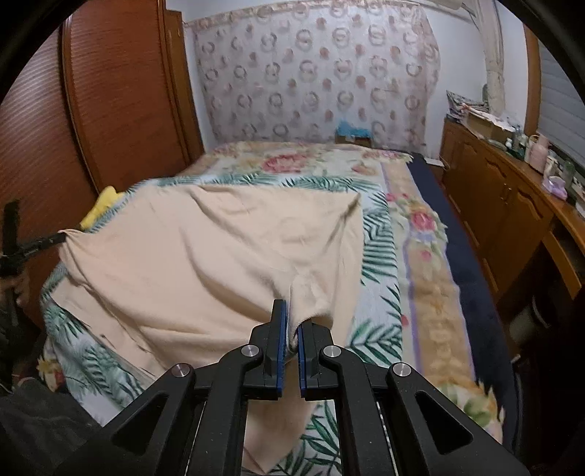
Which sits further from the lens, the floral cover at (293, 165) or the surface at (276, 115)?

The surface at (276, 115)

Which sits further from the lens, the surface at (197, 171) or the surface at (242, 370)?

The surface at (197, 171)

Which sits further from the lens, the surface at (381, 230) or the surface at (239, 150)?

The surface at (239, 150)

